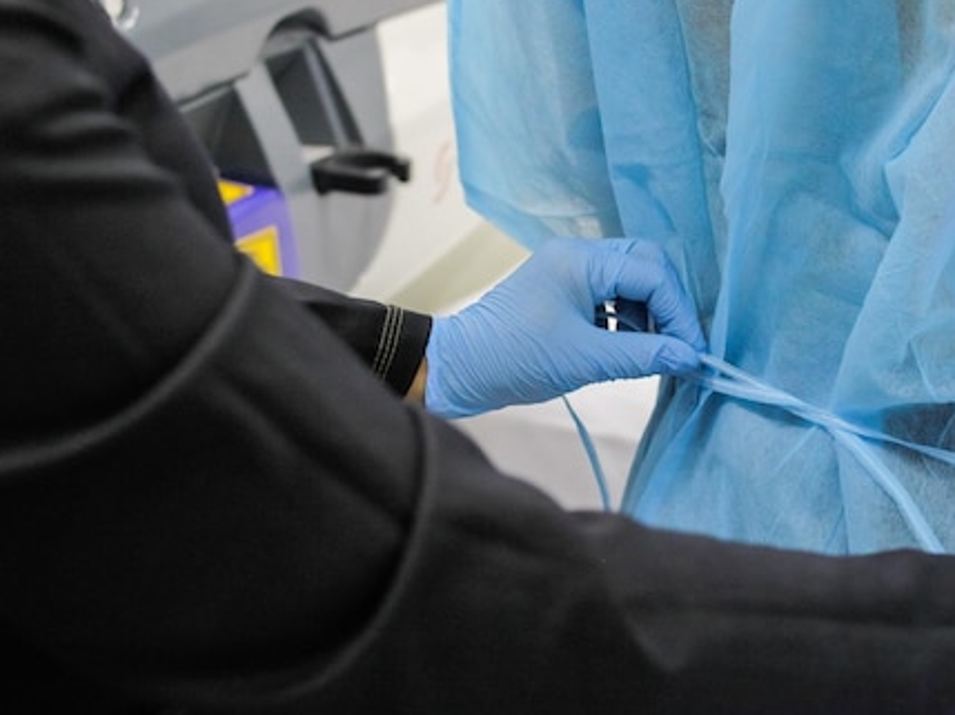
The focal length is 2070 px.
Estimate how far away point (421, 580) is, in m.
0.85
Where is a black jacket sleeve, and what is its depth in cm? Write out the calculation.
Position in the image: (368, 330)
Opposite edges: (277, 279), (419, 361)
Span in pixels = √((419 − 277)² + (361 − 279)²) = 164 px
Physical span ≈ 10.2 cm
Distance from the camera = focal length × physical span / span in pixels = 2070 × 10.2 / 164 = 128.7 cm
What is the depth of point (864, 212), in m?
1.12
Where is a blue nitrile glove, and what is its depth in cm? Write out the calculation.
Position in the image: (559, 328)
Opposite edges: (428, 370), (682, 290)
Span in pixels = √((682 − 428)² + (370 − 290)²) = 266 px
Physical span ≈ 16.2 cm
Distance from the camera = focal length × physical span / span in pixels = 2070 × 16.2 / 266 = 126.1 cm
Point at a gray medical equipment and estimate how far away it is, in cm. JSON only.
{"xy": [268, 65], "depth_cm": 181.0}
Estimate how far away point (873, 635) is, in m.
0.92
